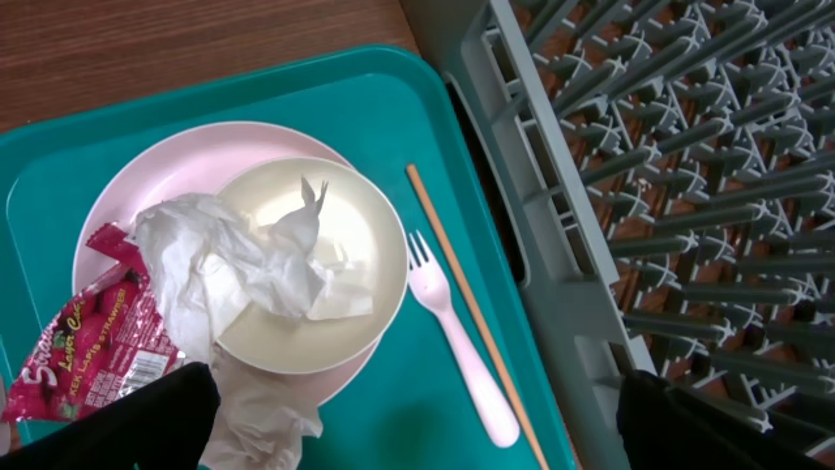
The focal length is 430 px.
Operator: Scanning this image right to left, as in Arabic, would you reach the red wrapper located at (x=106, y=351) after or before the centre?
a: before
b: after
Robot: b
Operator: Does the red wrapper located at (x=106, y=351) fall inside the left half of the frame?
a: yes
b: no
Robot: a
